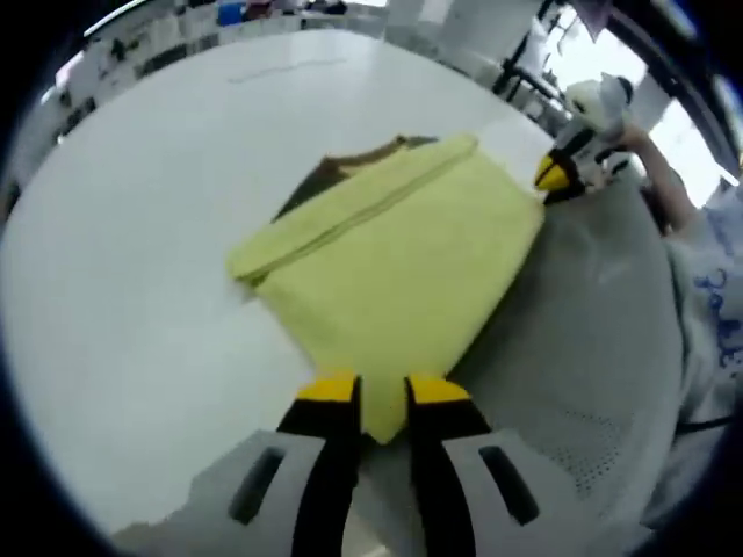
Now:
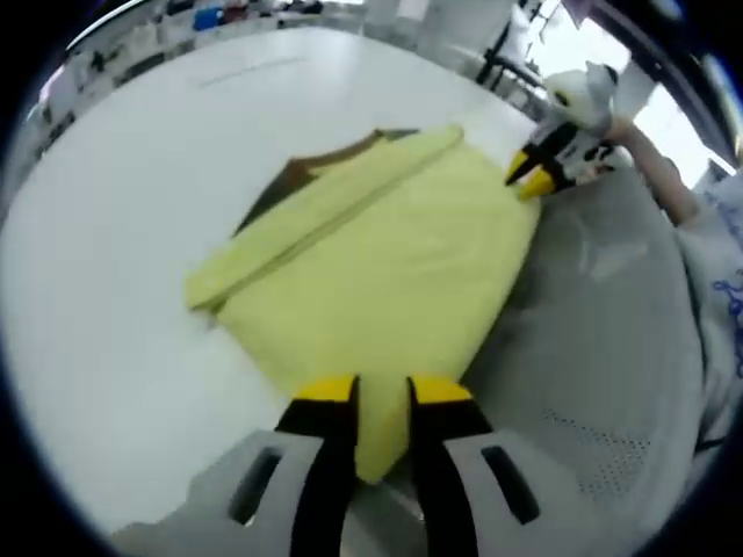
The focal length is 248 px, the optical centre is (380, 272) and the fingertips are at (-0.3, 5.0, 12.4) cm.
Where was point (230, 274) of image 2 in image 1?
[269, 253]
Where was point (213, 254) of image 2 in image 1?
[254, 235]
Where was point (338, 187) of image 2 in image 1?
[365, 186]
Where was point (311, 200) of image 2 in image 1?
[341, 196]
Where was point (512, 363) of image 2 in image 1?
[513, 350]
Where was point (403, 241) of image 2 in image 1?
[420, 237]
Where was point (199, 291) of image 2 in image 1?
[242, 265]
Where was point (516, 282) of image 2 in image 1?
[516, 279]
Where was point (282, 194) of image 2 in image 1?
[316, 189]
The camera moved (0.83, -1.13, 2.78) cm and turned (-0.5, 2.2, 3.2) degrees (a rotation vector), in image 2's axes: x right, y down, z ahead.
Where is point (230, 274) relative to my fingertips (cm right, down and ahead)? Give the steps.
Match in image 1: (269, 253)
Lens distortion: too large to triangulate
Estimated depth ≈ 13.9 cm
Right of the camera ≈ -9.7 cm
Down from the camera ≈ 0.1 cm
Offset = (right, down, depth) − fingertips = (-9.7, 0.1, 13.9) − (-0.3, 5.0, 12.4) = (-9.4, -4.9, 1.5) cm
Between the fingers? no
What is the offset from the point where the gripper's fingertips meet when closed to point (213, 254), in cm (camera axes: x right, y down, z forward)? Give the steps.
Match in image 1: (254, 235)
Lens distortion: too large to triangulate
Estimated depth ≈ 14.1 cm
Right of the camera ≈ -11.4 cm
Down from the camera ≈ -1.2 cm
Offset = (right, down, depth) − fingertips = (-11.4, -1.2, 14.1) − (-0.3, 5.0, 12.4) = (-11.1, -6.2, 1.7) cm
Between the fingers? no
